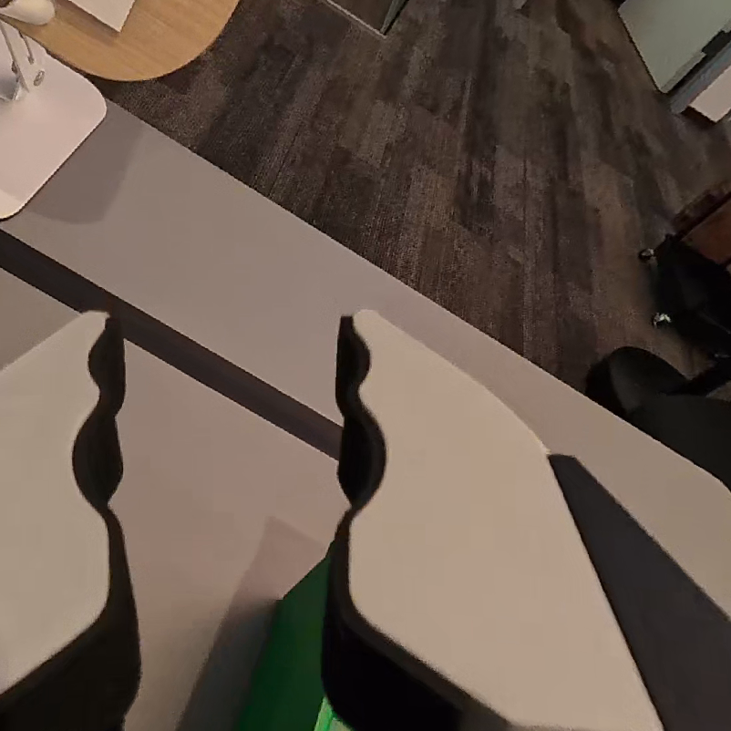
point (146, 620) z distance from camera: 0.30 meters
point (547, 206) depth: 2.52 meters
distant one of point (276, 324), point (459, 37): point (459, 37)
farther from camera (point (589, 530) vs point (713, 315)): point (713, 315)
